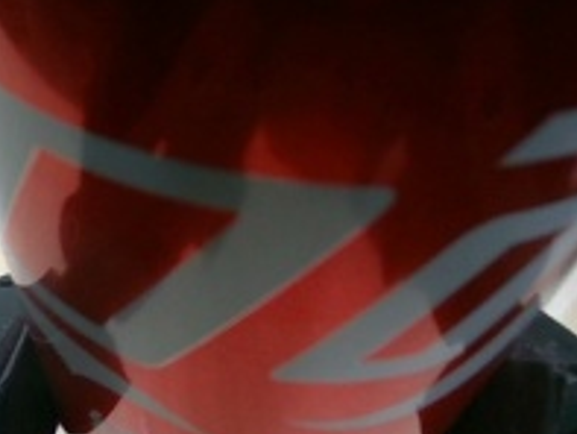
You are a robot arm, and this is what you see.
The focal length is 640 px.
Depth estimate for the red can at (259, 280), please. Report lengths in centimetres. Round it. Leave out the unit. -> 4
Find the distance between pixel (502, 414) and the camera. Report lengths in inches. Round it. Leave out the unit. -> 3
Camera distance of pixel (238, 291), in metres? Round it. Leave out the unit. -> 0.05
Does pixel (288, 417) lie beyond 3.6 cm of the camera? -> Yes.
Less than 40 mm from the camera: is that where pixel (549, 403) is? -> No.
